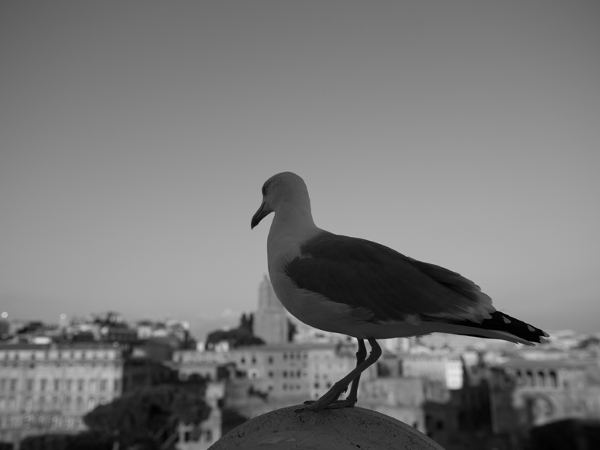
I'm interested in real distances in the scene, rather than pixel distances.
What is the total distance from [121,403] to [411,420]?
31559 mm

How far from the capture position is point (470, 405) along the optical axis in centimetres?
7336

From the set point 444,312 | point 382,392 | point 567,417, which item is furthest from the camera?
point 382,392

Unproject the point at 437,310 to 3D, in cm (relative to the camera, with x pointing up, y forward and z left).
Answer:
(-68, 389, -109)

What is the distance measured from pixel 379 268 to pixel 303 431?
58.4 inches

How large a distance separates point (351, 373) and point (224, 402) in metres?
62.4

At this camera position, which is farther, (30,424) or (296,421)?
(30,424)

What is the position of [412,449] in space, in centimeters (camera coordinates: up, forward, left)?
(-188, 410, -94)

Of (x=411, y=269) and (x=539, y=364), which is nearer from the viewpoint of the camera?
(x=411, y=269)

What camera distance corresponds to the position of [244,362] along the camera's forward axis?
78829 millimetres

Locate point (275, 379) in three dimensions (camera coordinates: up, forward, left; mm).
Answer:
(-23516, 74709, 3766)

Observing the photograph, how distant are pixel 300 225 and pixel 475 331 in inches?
71.4

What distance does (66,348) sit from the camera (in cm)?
5893

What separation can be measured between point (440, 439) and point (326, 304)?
201 feet

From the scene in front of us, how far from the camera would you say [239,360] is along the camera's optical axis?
79.4 m

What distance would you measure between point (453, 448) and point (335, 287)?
59780mm

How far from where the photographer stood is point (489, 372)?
253 ft

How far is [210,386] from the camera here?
64451 mm

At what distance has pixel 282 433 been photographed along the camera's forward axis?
401 centimetres

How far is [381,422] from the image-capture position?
4.24m

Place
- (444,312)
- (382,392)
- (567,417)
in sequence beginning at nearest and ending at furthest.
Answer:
1. (444,312)
2. (567,417)
3. (382,392)

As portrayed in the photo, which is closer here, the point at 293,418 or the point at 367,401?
the point at 293,418

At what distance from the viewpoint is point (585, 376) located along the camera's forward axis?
2434 inches
